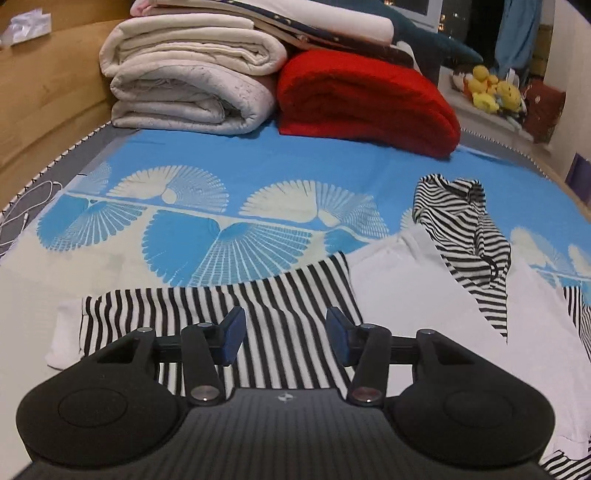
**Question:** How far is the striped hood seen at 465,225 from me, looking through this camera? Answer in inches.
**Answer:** 18.3 inches.

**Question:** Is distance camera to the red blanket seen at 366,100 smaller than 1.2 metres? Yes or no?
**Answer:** Yes.

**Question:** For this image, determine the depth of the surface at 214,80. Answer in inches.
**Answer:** 23.9 inches.

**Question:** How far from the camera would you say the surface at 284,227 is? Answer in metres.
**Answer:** 0.442 metres.

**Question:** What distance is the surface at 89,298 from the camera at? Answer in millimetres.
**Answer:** 301 millimetres.

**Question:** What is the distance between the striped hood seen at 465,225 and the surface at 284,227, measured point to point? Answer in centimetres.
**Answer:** 36.1 centimetres.

